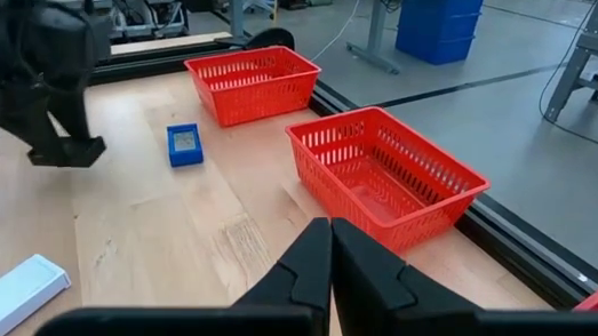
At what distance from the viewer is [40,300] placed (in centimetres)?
25.1

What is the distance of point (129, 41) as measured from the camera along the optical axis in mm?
1885

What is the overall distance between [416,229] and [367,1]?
4.24m

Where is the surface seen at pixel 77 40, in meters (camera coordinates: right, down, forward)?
(-0.179, -0.103, 0.294)

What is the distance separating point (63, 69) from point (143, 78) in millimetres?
291

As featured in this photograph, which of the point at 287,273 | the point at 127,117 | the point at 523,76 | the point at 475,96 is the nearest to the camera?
the point at 287,273

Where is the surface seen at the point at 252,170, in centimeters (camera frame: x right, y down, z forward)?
(-5.0, 0.3, 39.4)

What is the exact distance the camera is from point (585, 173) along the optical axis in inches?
69.15

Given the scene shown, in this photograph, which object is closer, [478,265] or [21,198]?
[478,265]

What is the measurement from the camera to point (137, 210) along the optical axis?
1.107 ft

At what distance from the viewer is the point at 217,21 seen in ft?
11.03

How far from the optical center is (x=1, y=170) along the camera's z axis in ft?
1.24

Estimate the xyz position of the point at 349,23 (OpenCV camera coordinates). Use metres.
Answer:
(0.493, -1.422, 3.651)

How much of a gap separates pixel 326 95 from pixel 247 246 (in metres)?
0.27

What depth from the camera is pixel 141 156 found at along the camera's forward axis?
409 millimetres

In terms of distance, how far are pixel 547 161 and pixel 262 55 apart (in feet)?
5.92

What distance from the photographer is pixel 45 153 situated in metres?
0.34

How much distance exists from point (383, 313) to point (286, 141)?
0.39 m

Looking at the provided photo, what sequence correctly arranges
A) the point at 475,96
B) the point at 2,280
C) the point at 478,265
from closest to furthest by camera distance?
the point at 2,280, the point at 478,265, the point at 475,96

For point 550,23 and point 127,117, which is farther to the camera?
point 550,23

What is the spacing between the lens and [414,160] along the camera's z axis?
1.172ft

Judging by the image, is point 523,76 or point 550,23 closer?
point 523,76

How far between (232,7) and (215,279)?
90.34 inches
